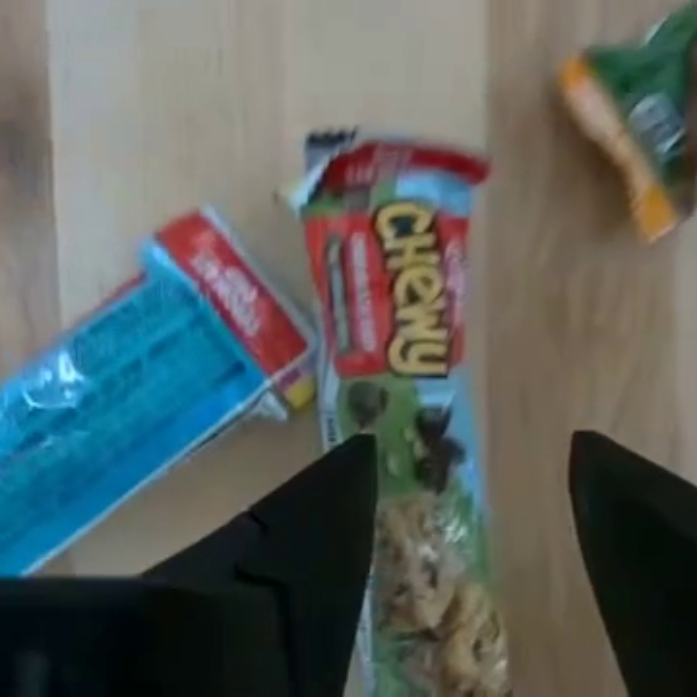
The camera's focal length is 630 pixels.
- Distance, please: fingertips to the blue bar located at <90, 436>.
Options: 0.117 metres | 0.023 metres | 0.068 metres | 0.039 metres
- 0.068 metres
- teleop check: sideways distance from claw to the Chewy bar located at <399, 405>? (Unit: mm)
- 14 millimetres to the left
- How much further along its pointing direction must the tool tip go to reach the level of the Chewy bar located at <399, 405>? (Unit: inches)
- 0.3 inches
